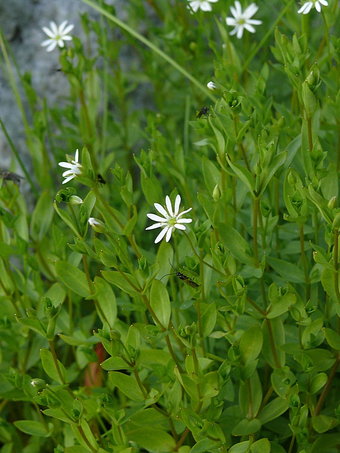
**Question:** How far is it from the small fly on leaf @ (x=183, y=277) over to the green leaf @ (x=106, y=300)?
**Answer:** 2.9cm

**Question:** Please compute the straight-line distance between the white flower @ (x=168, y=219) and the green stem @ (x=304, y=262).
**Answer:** 3.3cm

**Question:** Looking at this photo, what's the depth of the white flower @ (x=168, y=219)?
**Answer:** 19.5cm

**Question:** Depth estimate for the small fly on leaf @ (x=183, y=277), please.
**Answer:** 19.3cm

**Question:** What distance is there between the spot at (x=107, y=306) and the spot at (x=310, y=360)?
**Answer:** 5.2cm

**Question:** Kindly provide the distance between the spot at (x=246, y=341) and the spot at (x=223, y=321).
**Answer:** 0.9cm

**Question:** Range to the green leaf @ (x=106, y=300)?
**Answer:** 21.4cm

